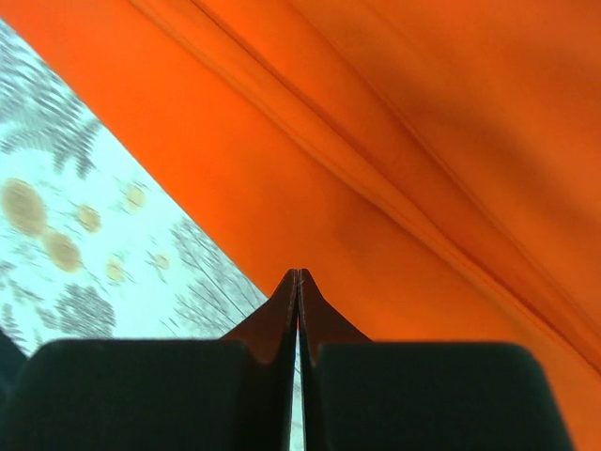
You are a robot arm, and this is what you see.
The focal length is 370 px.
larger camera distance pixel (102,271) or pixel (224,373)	Pixel (102,271).
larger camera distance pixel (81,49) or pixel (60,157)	Pixel (60,157).
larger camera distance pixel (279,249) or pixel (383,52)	Pixel (279,249).
